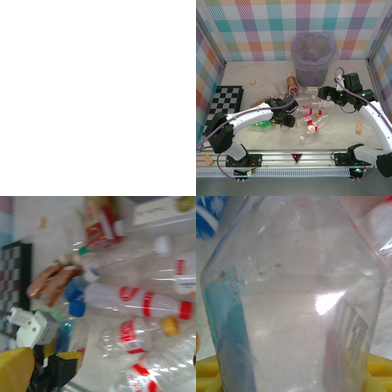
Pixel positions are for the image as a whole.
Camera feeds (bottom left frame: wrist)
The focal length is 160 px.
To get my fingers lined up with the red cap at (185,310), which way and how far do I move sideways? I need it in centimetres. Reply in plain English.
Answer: The lateral offset of the red cap at (185,310) from the gripper fingertips is 11.4 centimetres right.
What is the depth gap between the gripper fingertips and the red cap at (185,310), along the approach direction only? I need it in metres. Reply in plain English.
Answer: Depth-wise, along the approach, the red cap at (185,310) lies in front of the fingers by 0.145 metres.
